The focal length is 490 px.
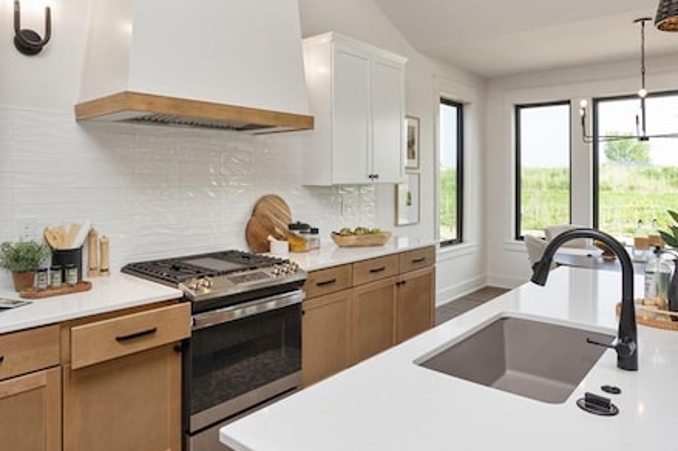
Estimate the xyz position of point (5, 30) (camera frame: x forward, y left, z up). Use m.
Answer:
(2.16, 1.55, 0.91)

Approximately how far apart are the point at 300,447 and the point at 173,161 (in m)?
2.25

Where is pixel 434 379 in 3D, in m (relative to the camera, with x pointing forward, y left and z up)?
(1.27, -0.24, -0.38)

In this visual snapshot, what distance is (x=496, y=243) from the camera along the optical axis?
6.40 metres

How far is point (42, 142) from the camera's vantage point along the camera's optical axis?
230cm

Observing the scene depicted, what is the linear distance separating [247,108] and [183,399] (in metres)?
1.46

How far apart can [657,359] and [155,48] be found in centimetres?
224

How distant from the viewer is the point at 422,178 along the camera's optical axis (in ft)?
17.0

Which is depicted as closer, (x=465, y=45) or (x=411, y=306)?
(x=411, y=306)

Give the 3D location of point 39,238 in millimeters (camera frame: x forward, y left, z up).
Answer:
(2315, 1442, -60)

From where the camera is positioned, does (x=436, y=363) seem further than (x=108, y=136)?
No

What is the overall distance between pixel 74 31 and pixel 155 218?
41.9 inches

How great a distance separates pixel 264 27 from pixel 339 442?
2.34 meters

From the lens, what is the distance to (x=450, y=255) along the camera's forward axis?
5707 millimetres

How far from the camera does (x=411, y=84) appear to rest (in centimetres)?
492

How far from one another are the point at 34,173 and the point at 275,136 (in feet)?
5.23

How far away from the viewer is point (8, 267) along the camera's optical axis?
2.09 m

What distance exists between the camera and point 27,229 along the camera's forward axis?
2.27m

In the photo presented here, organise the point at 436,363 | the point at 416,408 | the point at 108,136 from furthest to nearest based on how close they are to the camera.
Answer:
the point at 108,136
the point at 436,363
the point at 416,408

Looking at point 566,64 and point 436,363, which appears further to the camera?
point 566,64

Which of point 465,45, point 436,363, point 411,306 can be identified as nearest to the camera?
point 436,363

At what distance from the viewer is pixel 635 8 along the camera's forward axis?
12.1ft

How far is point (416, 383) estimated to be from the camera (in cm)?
123
